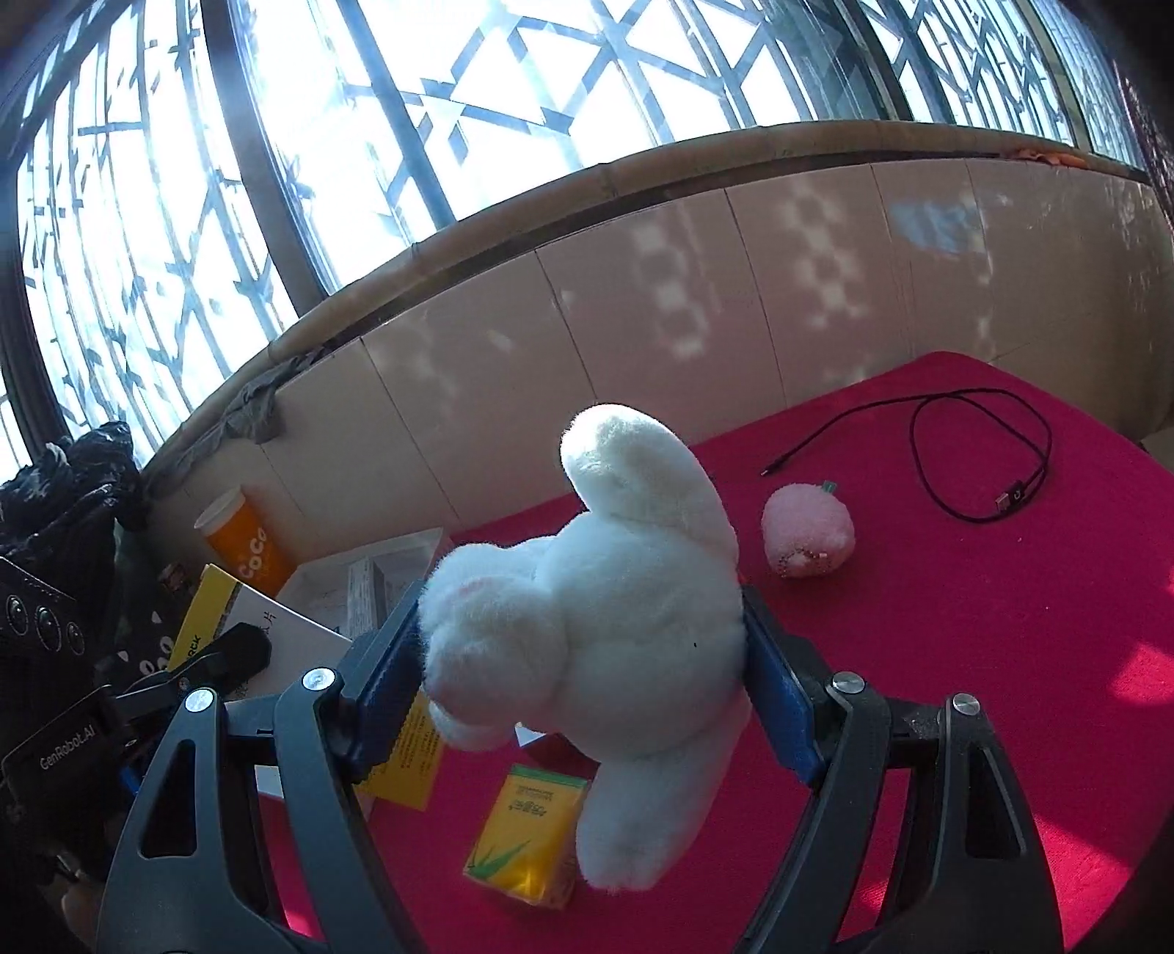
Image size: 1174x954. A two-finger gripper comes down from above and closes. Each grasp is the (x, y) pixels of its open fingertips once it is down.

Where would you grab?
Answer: [[750, 552], [867, 535]]

